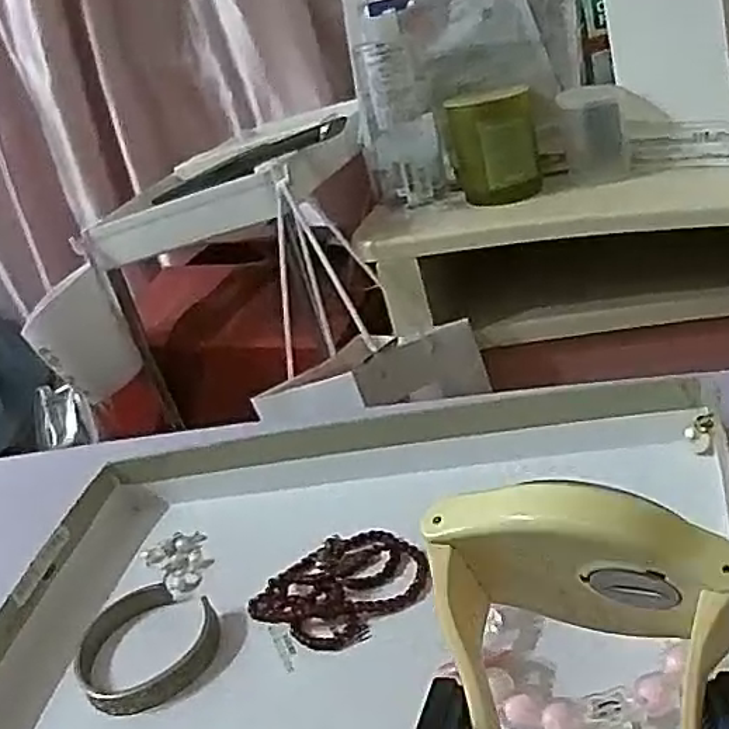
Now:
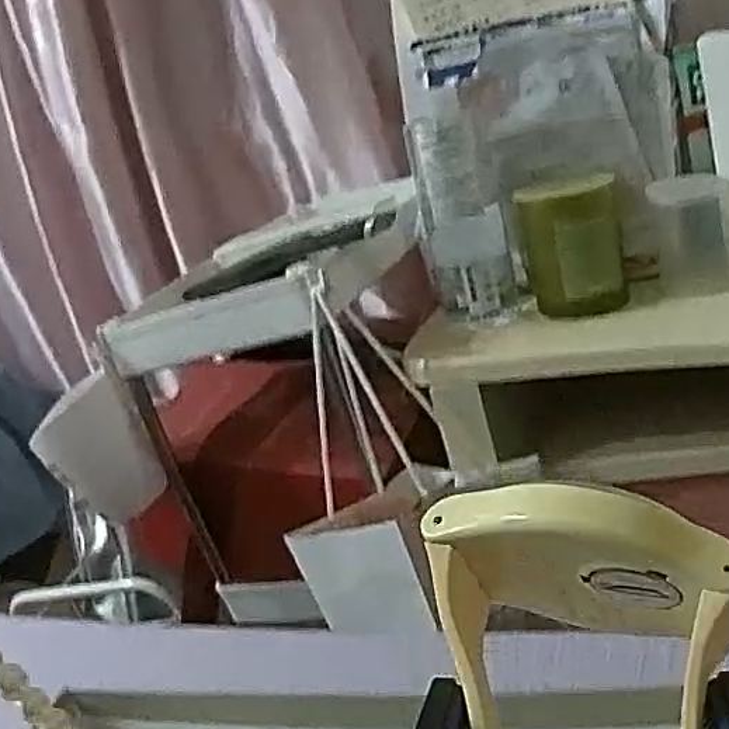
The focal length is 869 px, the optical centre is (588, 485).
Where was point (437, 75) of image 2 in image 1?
[377, 6]
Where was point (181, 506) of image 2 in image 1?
[152, 385]
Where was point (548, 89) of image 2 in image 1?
[473, 16]
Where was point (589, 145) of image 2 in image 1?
[507, 63]
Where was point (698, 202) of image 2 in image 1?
[600, 107]
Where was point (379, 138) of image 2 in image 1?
[318, 67]
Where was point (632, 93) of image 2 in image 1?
[544, 19]
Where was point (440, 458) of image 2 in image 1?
[385, 324]
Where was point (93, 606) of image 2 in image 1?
hidden
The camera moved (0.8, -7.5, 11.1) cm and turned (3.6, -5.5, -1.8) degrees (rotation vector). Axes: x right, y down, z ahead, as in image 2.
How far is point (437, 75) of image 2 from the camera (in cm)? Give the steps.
In image 1: (377, 6)
Lens distortion: too large to triangulate
Depth: about 65.5 cm
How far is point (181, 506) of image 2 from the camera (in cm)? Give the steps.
In image 1: (152, 385)
Lens distortion: too large to triangulate
Depth: about 68.1 cm
